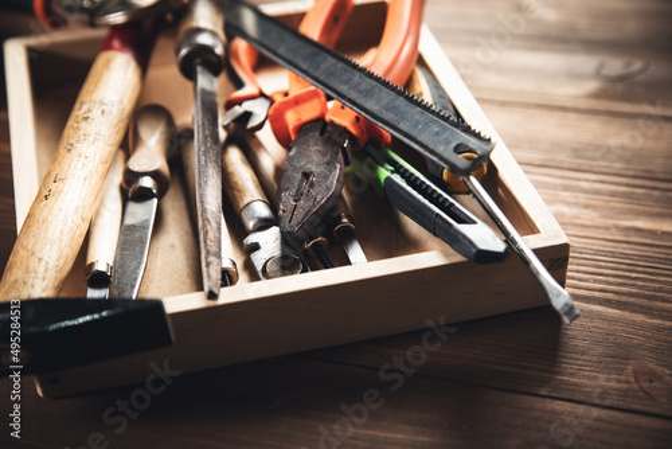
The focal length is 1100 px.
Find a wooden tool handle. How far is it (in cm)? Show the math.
Pixel: (106, 218)
Edge pixels: (97, 265), (120, 151)
Size in pixels = √((120 - 97)² + (265 - 151)²) = 116 px
True size ≈ 7.4 cm
Distance = focal length · true size / size in pixels = 1100 · 7.4 / 116 = 70.2 cm
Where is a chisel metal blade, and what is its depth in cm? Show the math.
Pixel: (207, 178)
Edge pixels: (202, 65), (213, 296)
Size in pixels = √((213 - 202)² + (296 - 65)²) = 231 px
True size ≈ 14.7 cm
Distance = focal length · true size / size in pixels = 1100 · 14.7 / 231 = 70.0 cm
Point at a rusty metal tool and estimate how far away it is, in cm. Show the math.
Pixel: (141, 196)
Edge pixels: (124, 297), (157, 105)
Size in pixels = √((157 - 124)² + (297 - 105)²) = 195 px
True size ≈ 12.9 cm
Distance = focal length · true size / size in pixels = 1100 · 12.9 / 195 = 72.8 cm
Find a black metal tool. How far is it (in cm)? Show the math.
Pixel: (429, 206)
Edge pixels: (358, 153), (501, 260)
Size in pixels = √((501 - 358)² + (260 - 153)²) = 179 px
True size ≈ 11.0 cm
Distance = focal length · true size / size in pixels = 1100 · 11.0 / 179 = 67.6 cm
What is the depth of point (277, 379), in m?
0.67
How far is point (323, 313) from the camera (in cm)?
65.6
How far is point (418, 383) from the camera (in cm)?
65.9
